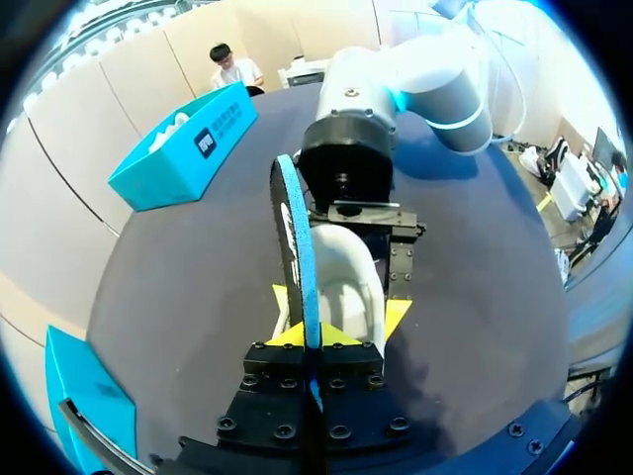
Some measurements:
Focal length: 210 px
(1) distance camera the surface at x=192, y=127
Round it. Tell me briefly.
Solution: Measured from the camera, the surface at x=192, y=127 is 31 cm away.
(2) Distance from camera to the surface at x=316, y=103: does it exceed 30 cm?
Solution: yes
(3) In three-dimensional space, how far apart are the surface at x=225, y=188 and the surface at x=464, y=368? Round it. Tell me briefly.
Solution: The real-world distance between the surface at x=225, y=188 and the surface at x=464, y=368 is approximately 46 cm.
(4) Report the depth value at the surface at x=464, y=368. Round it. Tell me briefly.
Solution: From the viewpoint of this photo, the surface at x=464, y=368 is 14 cm away.
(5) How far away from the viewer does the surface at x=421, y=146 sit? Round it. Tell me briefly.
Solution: The camera is separated from the surface at x=421, y=146 by 32 cm.
